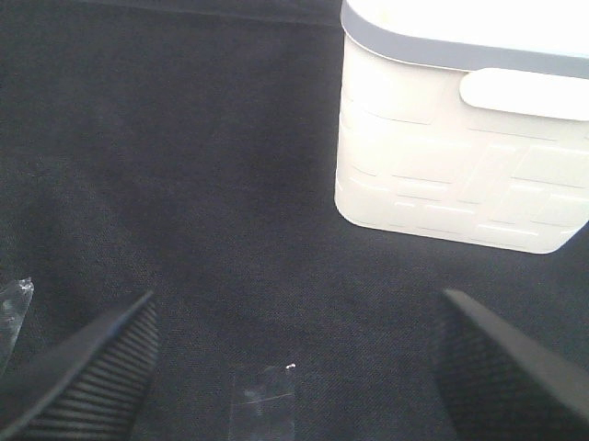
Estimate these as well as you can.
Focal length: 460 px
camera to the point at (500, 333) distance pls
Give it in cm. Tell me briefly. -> 9.4 cm from the camera.
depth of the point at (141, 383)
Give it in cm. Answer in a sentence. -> The depth is 10.8 cm.
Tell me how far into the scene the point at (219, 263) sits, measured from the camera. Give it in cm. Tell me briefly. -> About 40.3 cm.
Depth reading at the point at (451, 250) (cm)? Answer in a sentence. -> The camera is 42.6 cm from the point at (451, 250).
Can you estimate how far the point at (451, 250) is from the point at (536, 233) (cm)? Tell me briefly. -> About 7.1 cm apart.
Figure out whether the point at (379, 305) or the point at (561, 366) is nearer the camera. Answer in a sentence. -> It's the point at (561, 366).
